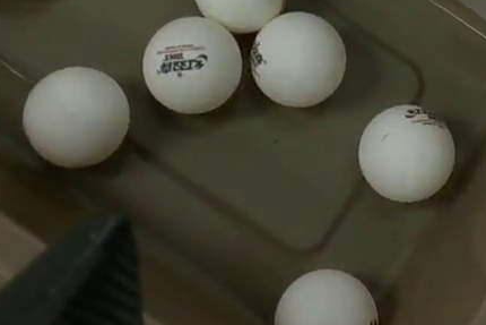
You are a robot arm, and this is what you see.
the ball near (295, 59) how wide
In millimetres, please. 36mm
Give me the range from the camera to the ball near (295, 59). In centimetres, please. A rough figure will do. 39cm
